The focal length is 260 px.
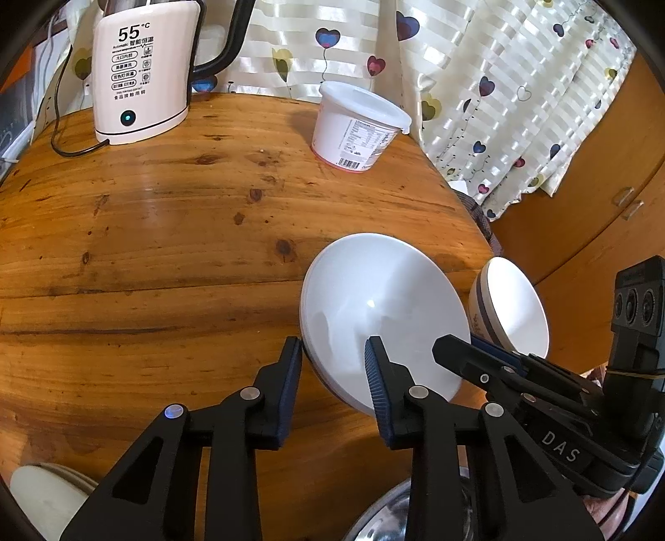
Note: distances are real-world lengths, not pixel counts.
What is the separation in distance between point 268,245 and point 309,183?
10.0 centimetres

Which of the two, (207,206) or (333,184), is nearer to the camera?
(207,206)

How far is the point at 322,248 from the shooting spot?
22.0 centimetres

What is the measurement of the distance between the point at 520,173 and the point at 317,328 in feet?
2.939

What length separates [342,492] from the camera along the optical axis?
0.406ft

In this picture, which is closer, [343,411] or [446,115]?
[343,411]

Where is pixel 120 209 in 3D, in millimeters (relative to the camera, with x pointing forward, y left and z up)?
(164, 187, 62)

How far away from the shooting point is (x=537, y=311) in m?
0.208

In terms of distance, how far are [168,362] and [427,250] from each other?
268mm

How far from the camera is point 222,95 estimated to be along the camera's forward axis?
32.5 centimetres

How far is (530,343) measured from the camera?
19.5 cm

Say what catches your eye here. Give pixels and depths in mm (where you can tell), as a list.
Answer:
- round wooden table [165, 233]: 172 mm
- steel bowl [387, 516]
- lidded plastic tub [358, 125]: 236 mm
- cream dish [41, 499]
- white bowl [382, 308]: 175 mm
- white electric kettle [136, 75]

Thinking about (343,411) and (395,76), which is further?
(395,76)

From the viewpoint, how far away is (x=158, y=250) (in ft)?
0.533

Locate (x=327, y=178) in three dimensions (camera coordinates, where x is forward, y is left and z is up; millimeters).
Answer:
(277, 3, 115)

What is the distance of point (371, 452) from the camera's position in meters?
0.144

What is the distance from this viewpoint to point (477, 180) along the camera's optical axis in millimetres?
744
